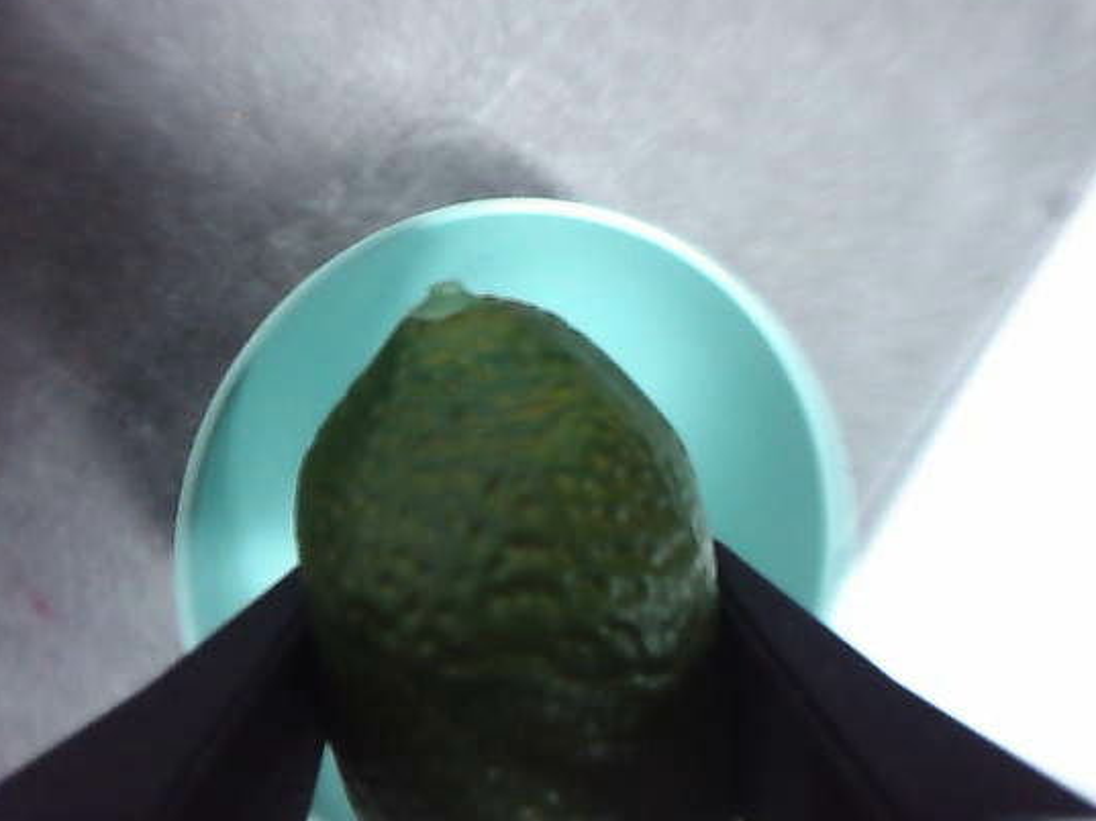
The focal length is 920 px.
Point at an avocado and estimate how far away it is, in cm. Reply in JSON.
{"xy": [503, 536], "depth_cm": 9.7}
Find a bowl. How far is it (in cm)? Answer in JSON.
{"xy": [699, 342], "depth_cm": 19.3}
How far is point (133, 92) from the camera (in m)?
0.205
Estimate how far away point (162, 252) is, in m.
0.204
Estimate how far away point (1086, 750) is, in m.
0.266
